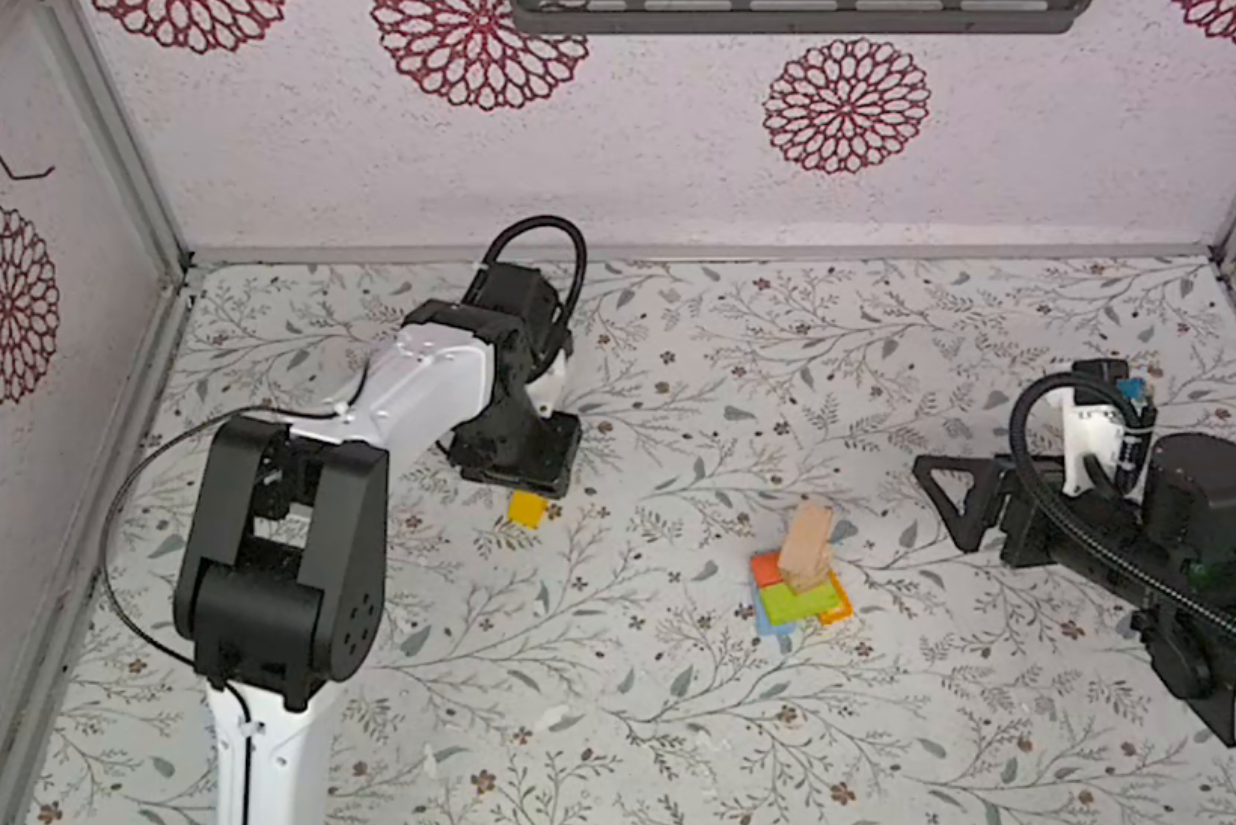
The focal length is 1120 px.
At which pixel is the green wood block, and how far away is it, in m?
(784, 605), 0.947 m
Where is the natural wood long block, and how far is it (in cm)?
(805, 554), 89.0 cm
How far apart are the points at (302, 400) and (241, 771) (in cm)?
55.8
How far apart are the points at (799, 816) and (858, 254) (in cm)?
63.7
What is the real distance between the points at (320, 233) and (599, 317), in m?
0.339
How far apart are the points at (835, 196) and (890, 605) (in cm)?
48.3
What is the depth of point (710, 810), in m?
0.863
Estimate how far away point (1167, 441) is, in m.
0.676
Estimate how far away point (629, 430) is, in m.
1.090
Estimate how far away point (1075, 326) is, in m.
1.186
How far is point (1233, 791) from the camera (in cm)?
87.0
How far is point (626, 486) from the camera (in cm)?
105.4
